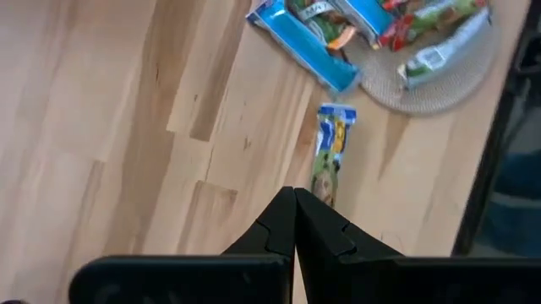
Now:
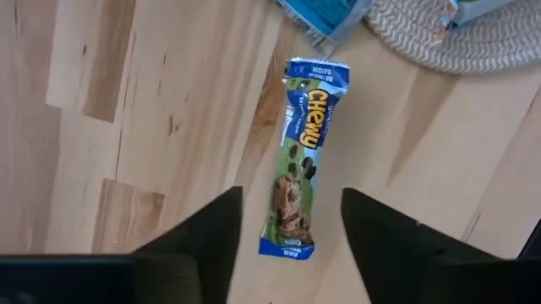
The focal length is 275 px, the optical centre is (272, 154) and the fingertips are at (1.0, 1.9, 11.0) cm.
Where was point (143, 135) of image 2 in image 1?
[227, 150]
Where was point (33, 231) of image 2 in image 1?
[141, 221]
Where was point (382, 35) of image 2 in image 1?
[369, 93]
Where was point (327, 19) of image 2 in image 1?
[340, 83]
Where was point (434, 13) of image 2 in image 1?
[394, 82]
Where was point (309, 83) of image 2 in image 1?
[334, 117]
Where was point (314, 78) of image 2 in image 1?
[336, 115]
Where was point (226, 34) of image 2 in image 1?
[283, 90]
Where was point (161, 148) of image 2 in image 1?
[238, 158]
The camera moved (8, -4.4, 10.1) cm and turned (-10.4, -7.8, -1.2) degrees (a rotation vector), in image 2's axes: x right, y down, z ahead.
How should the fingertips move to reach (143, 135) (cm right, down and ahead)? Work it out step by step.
Match in image 1: (227, 150)
Lens distortion: small
Corrected for the turn = (227, 150) rotated by (10.4, 7.8, 1.2) degrees = (265, 99)
Parallax in x = 265 - 143 = 122 px
Pixels from centre = 265 - 272 = -7 px
Depth = (focal length · move right - pixels from centre · move ahead) / parallax = (275 · 8 - (-7) · 10.1) / 122 = (2200 - (-70.7)) / 122 = 2270.7 / 122 = 18.6 cm
Right of the camera = (x - centre x) · depth / focal length = (143 - 272) · 18.6 / 275 = -8.7 cm
Down from the camera = (y - centre y) · depth / focal length = (135 - 154) · 18.6 / 275 = -1.3 cm
Offset = (right, down, depth) - fingertips = (-8.7, -1.3, 18.6) - (1.0, 1.9, 11.0) = (-9.7, -3.2, 7.6) cm
Between the fingers? no
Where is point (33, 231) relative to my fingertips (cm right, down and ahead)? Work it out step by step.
Match in image 1: (141, 221)
Lens distortion: small
Corrected for the turn = (141, 221) rotated by (10.4, 7.8, 1.2) degrees = (186, 166)
Parallax in x = 186 - 33 = 153 px
Pixels from centre = 186 - 272 = -86 px
Depth = (focal length · move right - pixels from centre · move ahead) / parallax = (275 · 8 - (-86) · 10.1) / 153 = (2200 - (-868.6)) / 153 = 3068.6 / 153 = 20.1 cm
Right of the camera ≈ -17.8 cm
Down from the camera ≈ 5.8 cm
Offset = (right, down, depth) - fingertips = (-17.8, 5.8, 20.1) - (1.0, 1.9, 11.0) = (-18.8, 3.9, 9.1) cm
Between the fingers? no
